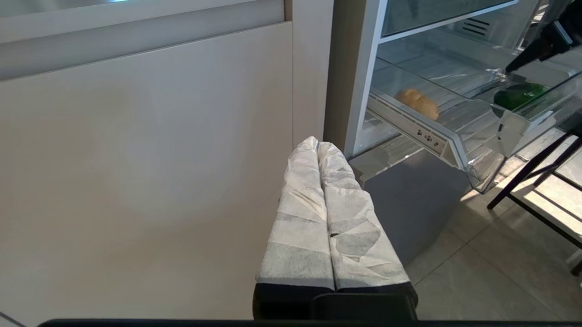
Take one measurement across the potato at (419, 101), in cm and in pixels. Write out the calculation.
Actual size ≈ 8.2 cm
Edge pixels: (400, 91), (438, 112)
Size in pixels = √((438 − 400)² + (112 − 91)²) = 43 px
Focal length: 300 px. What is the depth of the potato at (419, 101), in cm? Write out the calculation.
Depth = focal length × actual size / size in pixels = 300 × 8.2 / 43 = 57.2 cm
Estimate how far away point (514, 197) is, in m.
1.398
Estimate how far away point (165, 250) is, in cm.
51.2
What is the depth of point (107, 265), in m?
0.462
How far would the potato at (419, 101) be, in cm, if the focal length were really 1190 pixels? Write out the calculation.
Depth = focal length × actual size / size in pixels = 1190 × 8.2 / 43 = 226.9 cm
